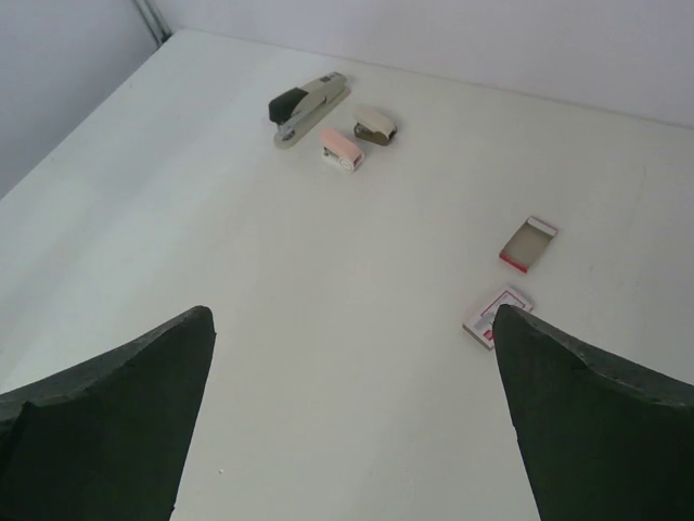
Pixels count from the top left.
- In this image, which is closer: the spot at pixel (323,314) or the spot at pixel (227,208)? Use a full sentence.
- Looking at the spot at pixel (323,314) and the spot at pixel (227,208), the camera sits closer to the spot at pixel (323,314).
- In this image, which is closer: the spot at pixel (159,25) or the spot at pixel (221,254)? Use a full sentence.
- Looking at the spot at pixel (159,25) and the spot at pixel (221,254), the camera sits closer to the spot at pixel (221,254).
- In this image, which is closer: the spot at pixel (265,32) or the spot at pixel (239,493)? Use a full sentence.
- Looking at the spot at pixel (265,32) and the spot at pixel (239,493), the camera sits closer to the spot at pixel (239,493).
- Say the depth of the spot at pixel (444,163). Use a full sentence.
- In this image, the depth of the spot at pixel (444,163) is roughly 63.7 cm.
